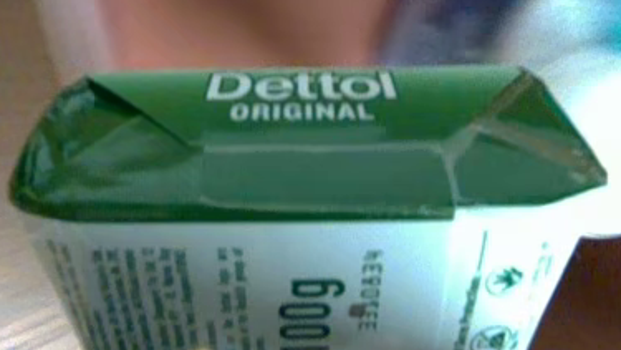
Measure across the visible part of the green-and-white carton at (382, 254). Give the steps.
Actual size ≈ 5.2 cm
Opposite edges: (41, 258), (571, 253)
Apparent size = √((571 - 41)² + (258 - 253)²) = 530 px
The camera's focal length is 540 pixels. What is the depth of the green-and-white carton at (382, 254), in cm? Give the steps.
Depth = focal length × actual size / apparent size = 540 × 5.2 / 530 = 5.3 cm
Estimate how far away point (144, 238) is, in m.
0.051
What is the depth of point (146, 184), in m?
0.051
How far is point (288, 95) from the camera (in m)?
0.061
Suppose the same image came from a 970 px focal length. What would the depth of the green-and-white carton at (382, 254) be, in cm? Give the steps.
Depth = focal length × actual size / apparent size = 970 × 5.2 / 530 = 9.5 cm
